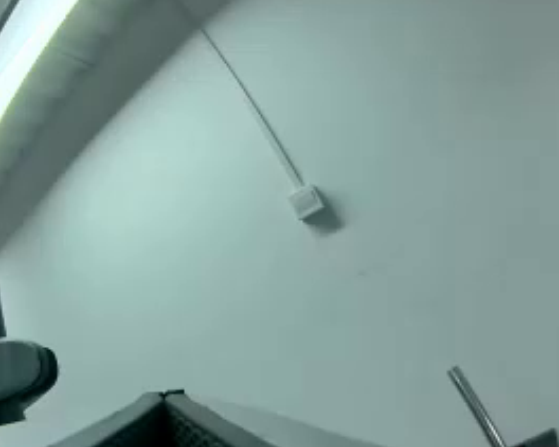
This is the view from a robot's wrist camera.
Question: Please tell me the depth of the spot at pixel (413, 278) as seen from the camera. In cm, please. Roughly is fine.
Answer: Roughly 97 centimetres.

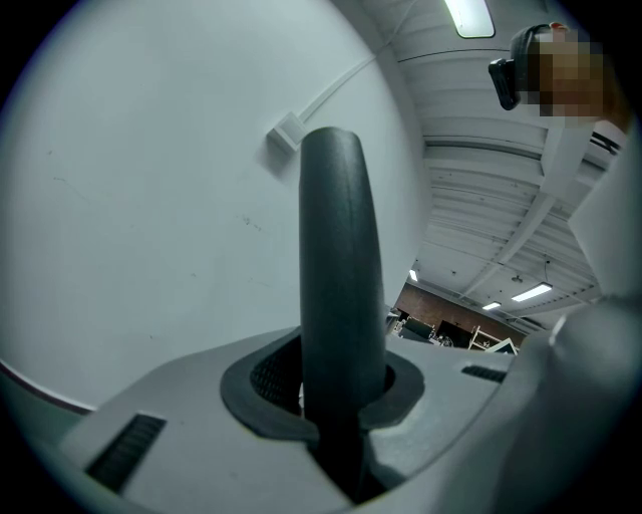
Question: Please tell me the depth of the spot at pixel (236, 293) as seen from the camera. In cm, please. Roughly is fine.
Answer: Roughly 41 centimetres.

